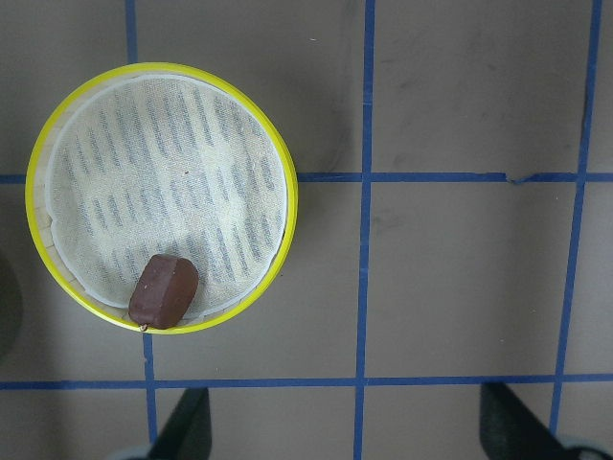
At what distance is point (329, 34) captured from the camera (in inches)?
17.78

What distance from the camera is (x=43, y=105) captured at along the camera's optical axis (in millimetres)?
457

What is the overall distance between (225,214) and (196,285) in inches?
2.65

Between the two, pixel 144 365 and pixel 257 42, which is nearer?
pixel 257 42

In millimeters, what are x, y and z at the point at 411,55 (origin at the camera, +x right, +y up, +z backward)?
(102, 178, -457)

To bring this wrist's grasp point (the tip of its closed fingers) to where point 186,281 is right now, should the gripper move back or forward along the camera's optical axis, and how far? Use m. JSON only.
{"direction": "forward", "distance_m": 0.217}

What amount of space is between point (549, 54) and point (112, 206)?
1.507 ft

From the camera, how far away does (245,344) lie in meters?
0.507

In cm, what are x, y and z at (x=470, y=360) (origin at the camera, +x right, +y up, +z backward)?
(18.6, -15.7, -51.8)

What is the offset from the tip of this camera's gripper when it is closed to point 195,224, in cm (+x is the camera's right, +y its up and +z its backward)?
(-11.5, 6.2, -23.5)

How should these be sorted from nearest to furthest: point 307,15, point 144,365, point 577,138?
1. point 307,15
2. point 577,138
3. point 144,365

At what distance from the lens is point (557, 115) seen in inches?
18.59

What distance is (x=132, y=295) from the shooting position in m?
0.370

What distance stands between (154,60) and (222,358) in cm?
33.2

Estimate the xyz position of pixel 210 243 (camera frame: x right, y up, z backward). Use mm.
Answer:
(-92, -15, -398)

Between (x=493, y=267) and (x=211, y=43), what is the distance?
1.276ft

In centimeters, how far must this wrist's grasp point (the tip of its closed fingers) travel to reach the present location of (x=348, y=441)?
42.2

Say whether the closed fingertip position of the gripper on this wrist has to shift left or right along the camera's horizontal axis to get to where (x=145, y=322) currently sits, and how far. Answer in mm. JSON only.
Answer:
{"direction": "left", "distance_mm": 148}

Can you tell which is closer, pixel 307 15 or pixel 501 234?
pixel 307 15

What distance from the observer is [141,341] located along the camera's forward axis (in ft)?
1.651

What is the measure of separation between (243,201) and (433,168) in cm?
21.4

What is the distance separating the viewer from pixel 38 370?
1.660 feet

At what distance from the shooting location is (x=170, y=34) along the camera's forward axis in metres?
0.448

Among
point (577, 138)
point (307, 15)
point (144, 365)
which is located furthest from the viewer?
point (144, 365)

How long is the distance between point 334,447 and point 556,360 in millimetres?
283

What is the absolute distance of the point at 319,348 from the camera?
0.510 metres

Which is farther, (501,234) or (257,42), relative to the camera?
(501,234)
